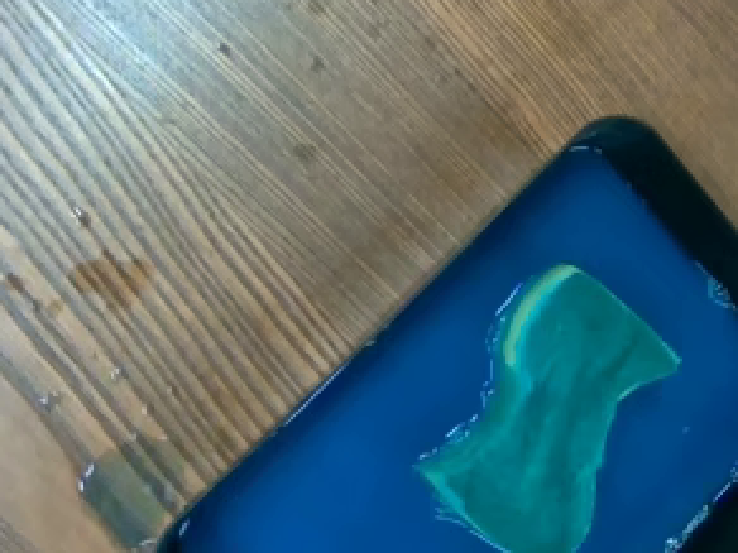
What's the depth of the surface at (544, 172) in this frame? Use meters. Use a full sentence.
In camera coordinates, the surface at (544, 172) has a depth of 0.36 m.

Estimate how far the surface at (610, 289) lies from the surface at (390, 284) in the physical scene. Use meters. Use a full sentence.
A string stretched from the surface at (390, 284) to the surface at (610, 289) would measure 0.10 m.

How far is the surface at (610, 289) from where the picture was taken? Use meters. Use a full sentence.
Relative to the camera, the surface at (610, 289) sits at a depth of 0.37 m.

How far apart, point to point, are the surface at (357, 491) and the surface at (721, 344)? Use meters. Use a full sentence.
Taking depth into account, the surface at (357, 491) and the surface at (721, 344) are 0.18 m apart.

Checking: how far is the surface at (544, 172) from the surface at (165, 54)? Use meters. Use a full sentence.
The actual distance between the surface at (544, 172) and the surface at (165, 54) is close to 0.17 m.

